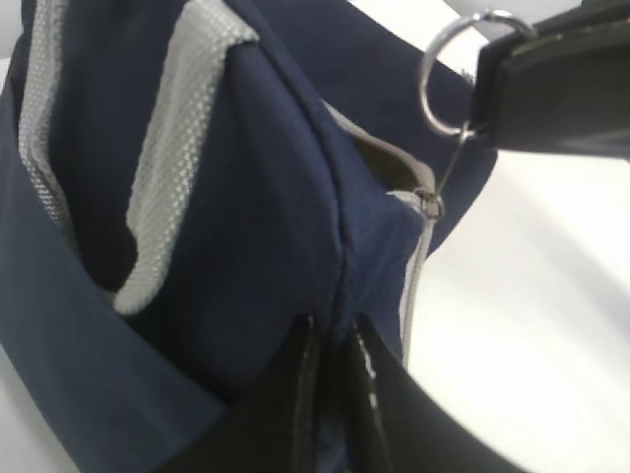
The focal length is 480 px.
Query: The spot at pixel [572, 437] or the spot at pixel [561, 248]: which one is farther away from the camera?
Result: spot at pixel [561, 248]
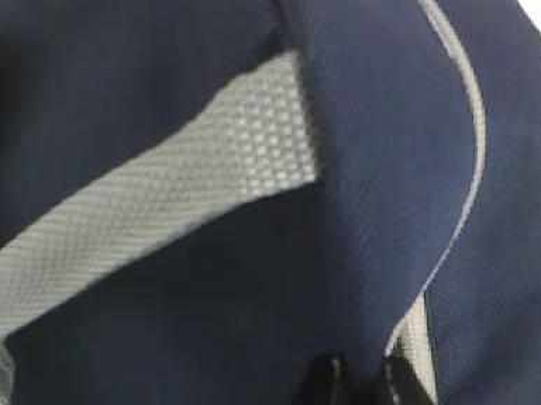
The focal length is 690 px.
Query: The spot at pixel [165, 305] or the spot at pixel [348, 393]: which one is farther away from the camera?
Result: spot at pixel [165, 305]
